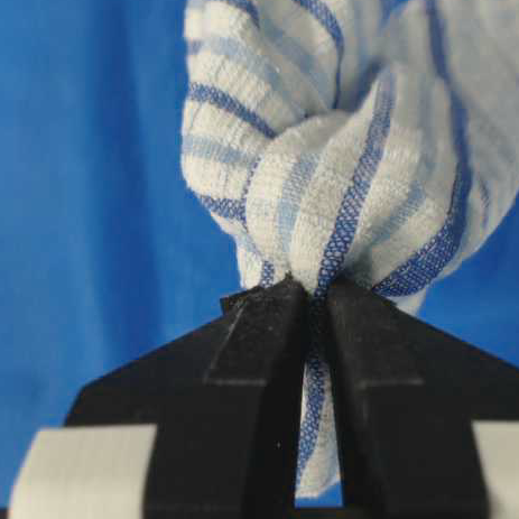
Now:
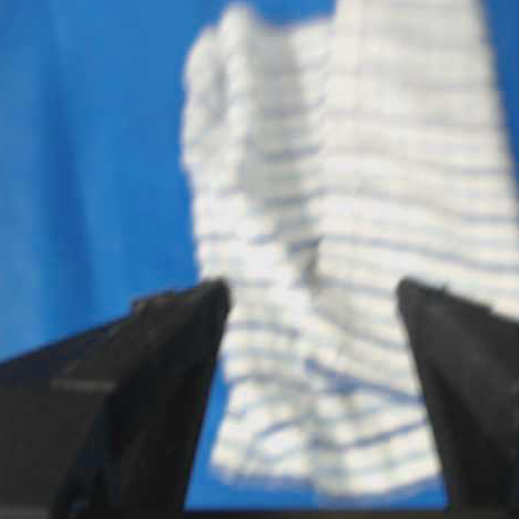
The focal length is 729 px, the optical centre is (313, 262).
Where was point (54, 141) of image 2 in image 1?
[101, 28]
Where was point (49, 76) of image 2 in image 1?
out of view
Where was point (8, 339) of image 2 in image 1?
[45, 252]
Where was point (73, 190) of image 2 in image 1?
[120, 81]
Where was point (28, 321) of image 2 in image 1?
[68, 231]
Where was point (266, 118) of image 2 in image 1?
out of view
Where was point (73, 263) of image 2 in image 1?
[119, 165]
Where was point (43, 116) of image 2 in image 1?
[89, 0]
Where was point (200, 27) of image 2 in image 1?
out of view
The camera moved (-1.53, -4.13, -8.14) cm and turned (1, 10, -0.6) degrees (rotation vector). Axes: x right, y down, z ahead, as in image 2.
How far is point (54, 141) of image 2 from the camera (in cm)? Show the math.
Match in image 1: (101, 28)
Lens distortion: small
Without the rotation = (101, 28) rotated by (-1, -10, 0.6) degrees = (-42, 23)
Parallax in y = 23 - 141 = -118 px
Pixels from centre = 23 - 262 = -239 px
Depth = (focal length * move down - pixels from centre * move ahead) / parallax = (729 * (-4.13) - (-239) * (-8.14)) / (-118) = (-3010.77 - 1945.46) / (-118) = -4956.23 / (-118) = 42.0 cm
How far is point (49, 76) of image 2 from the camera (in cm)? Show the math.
Match in image 1: out of view, so can't triangulate
Depth: about 42.8 cm
